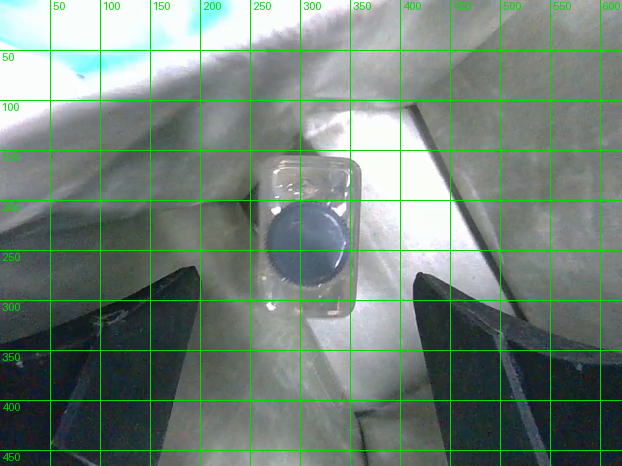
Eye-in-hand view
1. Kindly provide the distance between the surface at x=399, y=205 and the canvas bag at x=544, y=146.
Around 0.136 meters.
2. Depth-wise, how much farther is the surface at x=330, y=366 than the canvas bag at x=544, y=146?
About 0.136 meters further away.
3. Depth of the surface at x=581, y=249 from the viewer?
Depth: 0.208 meters.
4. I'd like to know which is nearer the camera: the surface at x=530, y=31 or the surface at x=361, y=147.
The surface at x=530, y=31 is the nearer one.
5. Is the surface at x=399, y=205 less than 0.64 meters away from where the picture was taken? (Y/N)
Y
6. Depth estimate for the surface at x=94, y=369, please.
The depth is 0.077 meters.
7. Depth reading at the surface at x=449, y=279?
Close to 0.329 meters.
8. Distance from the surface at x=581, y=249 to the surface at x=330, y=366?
Straight line: 0.214 meters.
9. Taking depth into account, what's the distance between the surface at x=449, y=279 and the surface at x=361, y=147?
Roughly 0.136 meters.
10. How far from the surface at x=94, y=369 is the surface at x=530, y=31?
Just about 0.213 meters.
